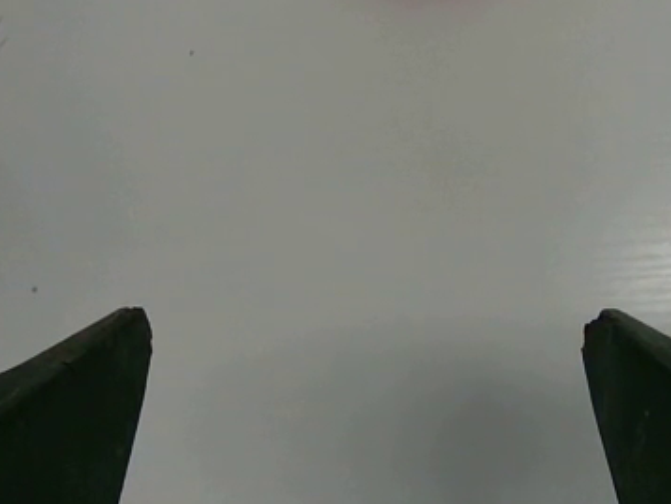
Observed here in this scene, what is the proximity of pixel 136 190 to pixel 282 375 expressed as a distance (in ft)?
0.52

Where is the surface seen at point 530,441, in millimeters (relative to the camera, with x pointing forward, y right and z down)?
(360, 95, 92)

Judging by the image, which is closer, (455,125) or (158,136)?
(455,125)

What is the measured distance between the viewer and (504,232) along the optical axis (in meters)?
0.37

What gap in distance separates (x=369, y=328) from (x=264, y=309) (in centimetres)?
6.7

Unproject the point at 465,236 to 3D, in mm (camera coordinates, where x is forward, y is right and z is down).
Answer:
(383, 68, -9)

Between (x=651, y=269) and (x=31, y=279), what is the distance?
395mm

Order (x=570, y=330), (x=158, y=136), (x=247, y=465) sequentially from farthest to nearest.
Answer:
(x=158, y=136)
(x=247, y=465)
(x=570, y=330)

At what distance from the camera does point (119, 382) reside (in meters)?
0.13

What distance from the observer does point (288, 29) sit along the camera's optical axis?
0.44 m

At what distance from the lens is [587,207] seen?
35.7cm

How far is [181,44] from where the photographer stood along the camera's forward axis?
1.563ft

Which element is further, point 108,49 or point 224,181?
point 108,49

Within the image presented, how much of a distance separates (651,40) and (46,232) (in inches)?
15.64

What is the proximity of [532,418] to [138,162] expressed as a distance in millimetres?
290

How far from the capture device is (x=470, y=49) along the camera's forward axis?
391mm

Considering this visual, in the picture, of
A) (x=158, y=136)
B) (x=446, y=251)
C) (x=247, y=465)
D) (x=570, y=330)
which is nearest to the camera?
(x=570, y=330)

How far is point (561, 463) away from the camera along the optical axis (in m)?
0.35

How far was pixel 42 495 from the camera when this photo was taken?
10.5cm

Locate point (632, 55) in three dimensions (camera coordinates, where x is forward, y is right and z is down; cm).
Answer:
(35.4, 14.7, -9.7)

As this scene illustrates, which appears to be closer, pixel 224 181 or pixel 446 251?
pixel 446 251

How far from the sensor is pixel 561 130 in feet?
1.20

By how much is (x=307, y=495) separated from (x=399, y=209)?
0.535 feet
